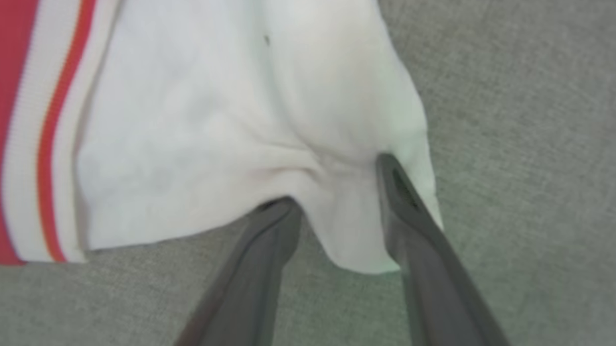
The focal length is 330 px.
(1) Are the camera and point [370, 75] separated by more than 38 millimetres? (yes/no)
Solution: yes
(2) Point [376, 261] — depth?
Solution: 104 millimetres
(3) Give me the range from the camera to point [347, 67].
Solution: 94 millimetres
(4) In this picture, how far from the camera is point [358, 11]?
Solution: 90 millimetres
